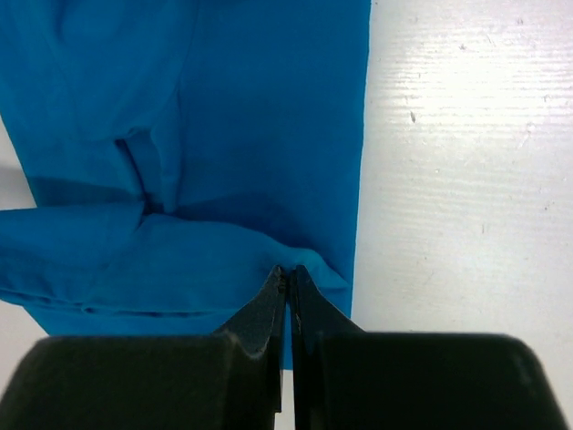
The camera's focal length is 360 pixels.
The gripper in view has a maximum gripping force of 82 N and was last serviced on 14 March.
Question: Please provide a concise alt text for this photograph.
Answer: A partly folded blue cloth lies on a pale surface beneath a black gripper.

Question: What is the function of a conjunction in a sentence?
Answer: A conjunction joins words, phrases or clauses together.

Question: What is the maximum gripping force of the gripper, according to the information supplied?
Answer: 82 N

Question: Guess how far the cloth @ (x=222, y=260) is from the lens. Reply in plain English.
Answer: It's 19.5 cm away.

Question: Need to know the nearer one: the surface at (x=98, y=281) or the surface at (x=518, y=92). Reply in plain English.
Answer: The surface at (x=518, y=92), I think.

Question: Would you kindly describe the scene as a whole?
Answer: The photograph looks down on a blue cloth with several folds, spread over a pale, slightly glossy surface. The dark fingers of a gripper meet at the bottom of the view, close to a folded part of the cloth. Light reflects from the bare surface on the right.

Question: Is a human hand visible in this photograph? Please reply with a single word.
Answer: No

